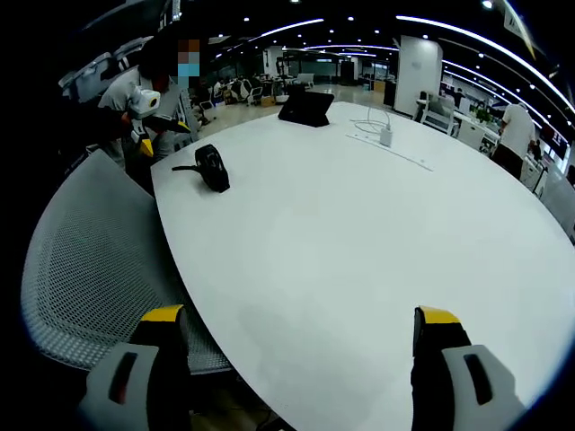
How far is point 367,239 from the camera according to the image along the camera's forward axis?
0.887 feet

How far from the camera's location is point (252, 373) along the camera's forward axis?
0.489 feet

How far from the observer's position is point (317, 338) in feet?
0.580

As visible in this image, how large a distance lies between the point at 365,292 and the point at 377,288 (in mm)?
18

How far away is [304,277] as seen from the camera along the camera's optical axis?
23.3 cm

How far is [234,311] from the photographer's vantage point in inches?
7.97

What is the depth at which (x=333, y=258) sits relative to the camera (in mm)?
252

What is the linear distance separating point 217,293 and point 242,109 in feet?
16.856

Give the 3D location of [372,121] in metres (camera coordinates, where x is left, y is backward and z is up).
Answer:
(-0.347, -0.720, 0.441)

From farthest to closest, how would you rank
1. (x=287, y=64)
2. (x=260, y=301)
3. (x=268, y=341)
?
(x=287, y=64) > (x=260, y=301) > (x=268, y=341)

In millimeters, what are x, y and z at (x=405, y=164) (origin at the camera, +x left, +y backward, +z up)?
(-297, -435, 149)

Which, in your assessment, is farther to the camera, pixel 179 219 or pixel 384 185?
pixel 384 185

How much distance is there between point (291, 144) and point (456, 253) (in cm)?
49.8

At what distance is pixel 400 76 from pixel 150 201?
18.823 ft

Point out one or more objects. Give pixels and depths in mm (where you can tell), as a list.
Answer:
- tape measure [211,167]: 346 mm
- mesh chair [82,279]

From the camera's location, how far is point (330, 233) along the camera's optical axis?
28.4 centimetres

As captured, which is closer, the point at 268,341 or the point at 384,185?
the point at 268,341

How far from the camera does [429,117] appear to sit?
2064mm
